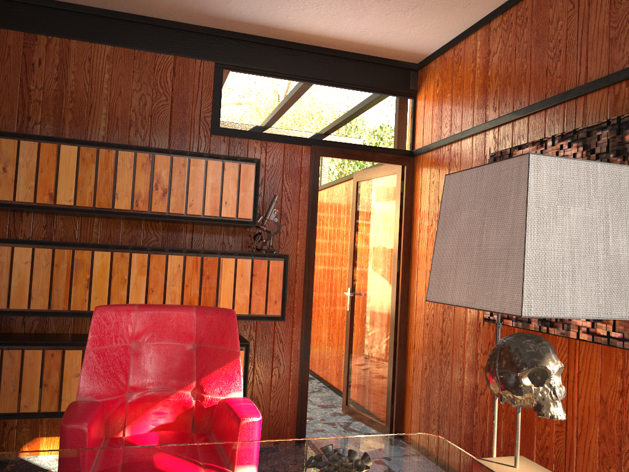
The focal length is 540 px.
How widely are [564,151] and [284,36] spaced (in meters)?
1.92

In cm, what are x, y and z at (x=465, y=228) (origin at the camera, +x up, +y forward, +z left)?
(2, 107, -30)

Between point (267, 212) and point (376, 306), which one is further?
point (376, 306)

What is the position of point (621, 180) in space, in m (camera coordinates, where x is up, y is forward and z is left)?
(0.10, 0.97, -0.55)

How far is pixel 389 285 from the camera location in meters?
3.87

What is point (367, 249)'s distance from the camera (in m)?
4.15

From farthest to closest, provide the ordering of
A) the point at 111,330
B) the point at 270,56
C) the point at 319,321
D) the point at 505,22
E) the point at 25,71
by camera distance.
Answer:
1. the point at 319,321
2. the point at 270,56
3. the point at 25,71
4. the point at 505,22
5. the point at 111,330

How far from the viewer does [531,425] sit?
8.16ft

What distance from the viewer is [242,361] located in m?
3.06

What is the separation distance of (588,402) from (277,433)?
75.3 inches

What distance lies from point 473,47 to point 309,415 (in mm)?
2818

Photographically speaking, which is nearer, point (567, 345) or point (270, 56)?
point (567, 345)

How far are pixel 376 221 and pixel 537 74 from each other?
1717mm

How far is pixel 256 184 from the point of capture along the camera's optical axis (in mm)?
3142

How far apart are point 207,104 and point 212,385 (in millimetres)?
1878

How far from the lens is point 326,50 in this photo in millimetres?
3583

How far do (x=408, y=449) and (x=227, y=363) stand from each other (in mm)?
840

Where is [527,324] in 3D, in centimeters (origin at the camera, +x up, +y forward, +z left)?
(-40, 246, -96)

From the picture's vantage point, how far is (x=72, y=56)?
3.14m

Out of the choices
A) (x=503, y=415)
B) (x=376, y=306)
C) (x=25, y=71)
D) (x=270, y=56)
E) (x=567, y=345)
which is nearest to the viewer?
(x=567, y=345)

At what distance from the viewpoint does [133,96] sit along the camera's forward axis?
3.24 metres

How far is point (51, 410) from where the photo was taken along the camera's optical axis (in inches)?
109

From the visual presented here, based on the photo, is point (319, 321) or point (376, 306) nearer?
point (376, 306)
